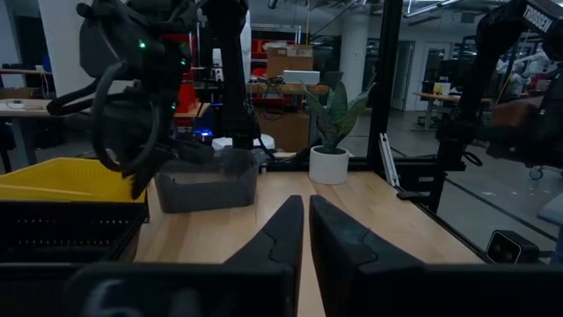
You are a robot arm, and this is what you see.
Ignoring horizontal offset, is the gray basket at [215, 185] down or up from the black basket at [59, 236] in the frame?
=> up
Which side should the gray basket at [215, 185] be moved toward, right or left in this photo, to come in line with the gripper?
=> right
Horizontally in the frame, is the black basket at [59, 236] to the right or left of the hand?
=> left
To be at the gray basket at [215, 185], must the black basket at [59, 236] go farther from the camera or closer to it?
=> farther
